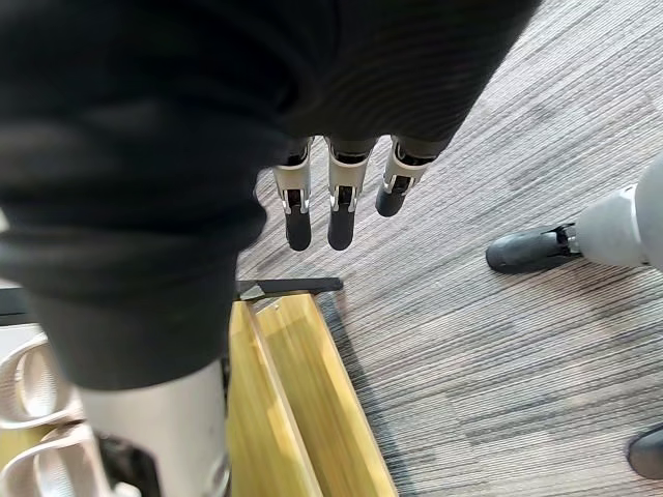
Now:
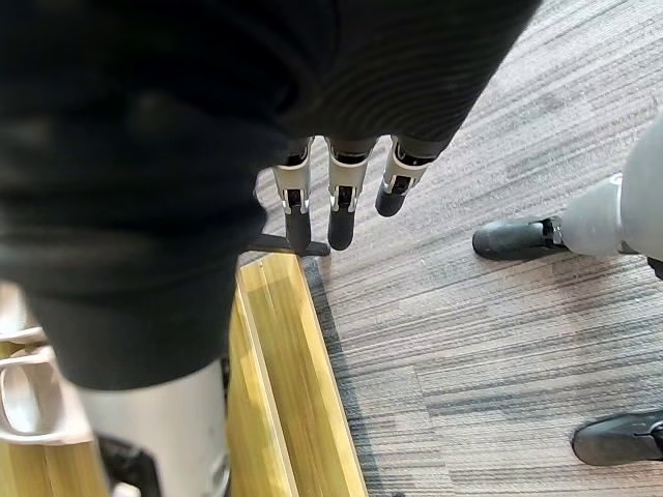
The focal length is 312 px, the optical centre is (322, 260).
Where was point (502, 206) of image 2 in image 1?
[511, 219]
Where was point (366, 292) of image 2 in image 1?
[384, 321]
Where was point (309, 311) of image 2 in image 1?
[329, 347]
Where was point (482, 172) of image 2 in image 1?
[483, 189]
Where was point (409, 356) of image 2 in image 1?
[440, 383]
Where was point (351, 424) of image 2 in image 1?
[389, 461]
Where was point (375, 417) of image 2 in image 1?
[413, 452]
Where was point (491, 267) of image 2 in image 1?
[510, 281]
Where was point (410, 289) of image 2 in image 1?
[430, 313]
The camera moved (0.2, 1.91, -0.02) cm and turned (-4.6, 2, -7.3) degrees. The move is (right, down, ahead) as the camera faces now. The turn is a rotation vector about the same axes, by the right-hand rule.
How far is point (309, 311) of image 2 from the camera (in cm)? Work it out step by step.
In image 1: (329, 347)
Lens distortion: small
Corrected for the turn = (329, 347) rotated by (4.6, -2, 7.3) degrees = (309, 320)
Shift in y = 320 − 311 = 9 px, too small to triangulate
Depth by eye ≈ 59.2 cm
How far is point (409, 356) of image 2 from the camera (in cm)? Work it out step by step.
In image 1: (440, 383)
Lens distortion: small
Corrected for the turn = (440, 383) rotated by (4.6, -2, 7.3) degrees = (410, 366)
Shift in y = 366 − 356 = 10 px
Pixels from centre = 366 − 260 = 106 px
Depth = (focal length × move down − pixels from centre × move ahead) / shift = (312 × 1.91 − 106 × (-0.02)) / 10 = (595.92 − (-2.12)) / 10 = 598.04 / 10 = 59.8 cm
